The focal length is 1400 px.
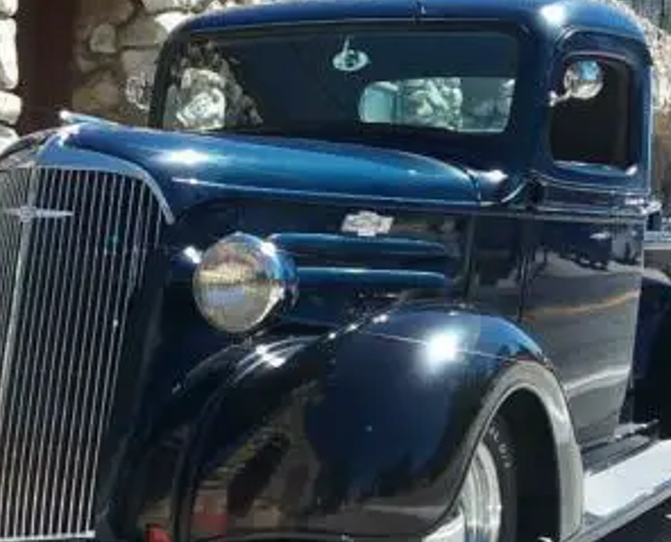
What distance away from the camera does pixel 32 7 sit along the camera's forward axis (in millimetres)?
9923

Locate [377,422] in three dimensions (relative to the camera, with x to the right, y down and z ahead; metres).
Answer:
(0.10, 0.36, 3.37)

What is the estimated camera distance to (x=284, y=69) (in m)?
5.15

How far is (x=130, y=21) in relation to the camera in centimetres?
970

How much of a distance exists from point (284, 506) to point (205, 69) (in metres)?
2.51

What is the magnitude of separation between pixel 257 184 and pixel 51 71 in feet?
21.4

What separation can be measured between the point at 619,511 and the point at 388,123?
1504 mm

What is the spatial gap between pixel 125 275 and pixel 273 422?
0.57 m

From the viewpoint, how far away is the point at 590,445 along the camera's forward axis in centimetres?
530

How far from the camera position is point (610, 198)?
527 cm

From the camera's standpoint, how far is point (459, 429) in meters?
3.49

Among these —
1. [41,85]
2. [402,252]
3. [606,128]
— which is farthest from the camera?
[41,85]

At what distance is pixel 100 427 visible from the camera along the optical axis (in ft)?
11.5

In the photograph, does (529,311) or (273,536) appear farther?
(529,311)

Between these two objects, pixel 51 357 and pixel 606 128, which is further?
pixel 606 128

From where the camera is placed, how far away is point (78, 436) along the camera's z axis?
3.50m

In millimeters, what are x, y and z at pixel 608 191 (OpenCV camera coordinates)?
(1000, -290, 5243)

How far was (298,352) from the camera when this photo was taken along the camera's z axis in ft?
11.6

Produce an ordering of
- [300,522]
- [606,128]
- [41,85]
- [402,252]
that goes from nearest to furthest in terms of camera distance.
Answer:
[300,522] → [402,252] → [606,128] → [41,85]

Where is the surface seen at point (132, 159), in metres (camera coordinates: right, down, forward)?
(-0.53, -0.29, 3.66)

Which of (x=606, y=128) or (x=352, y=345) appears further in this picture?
(x=606, y=128)

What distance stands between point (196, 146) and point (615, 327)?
7.40 feet

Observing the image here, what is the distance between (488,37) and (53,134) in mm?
1827
